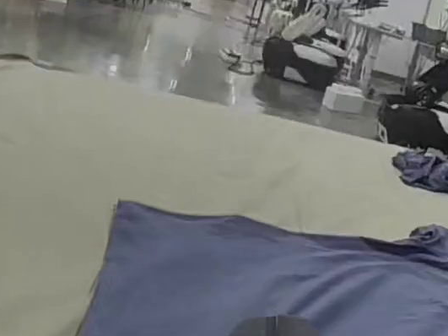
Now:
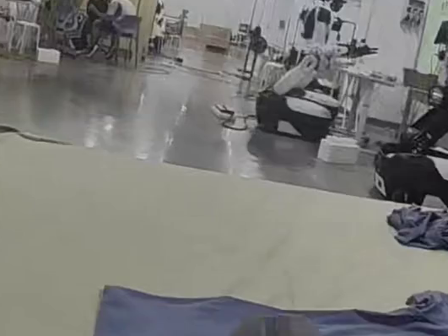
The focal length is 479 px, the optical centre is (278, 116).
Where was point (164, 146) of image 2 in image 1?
[168, 86]
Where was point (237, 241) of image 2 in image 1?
[246, 168]
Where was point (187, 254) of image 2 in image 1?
[198, 176]
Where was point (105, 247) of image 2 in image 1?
[117, 166]
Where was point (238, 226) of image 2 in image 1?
[247, 155]
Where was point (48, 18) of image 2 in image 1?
out of view
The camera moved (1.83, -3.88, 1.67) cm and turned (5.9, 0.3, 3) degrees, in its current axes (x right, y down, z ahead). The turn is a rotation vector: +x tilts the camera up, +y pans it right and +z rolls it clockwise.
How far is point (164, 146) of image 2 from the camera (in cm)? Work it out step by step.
In image 1: (168, 86)
Lens distortion: small
Corrected for the turn = (168, 86) rotated by (-5.9, -0.3, -3) degrees = (165, 141)
Parallax in y = 141 − 146 = -5 px, too small to triangulate
Depth ≈ 324.7 cm
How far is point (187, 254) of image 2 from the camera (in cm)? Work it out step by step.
In image 1: (198, 176)
Lens distortion: too large to triangulate
Depth ≈ 75.4 cm
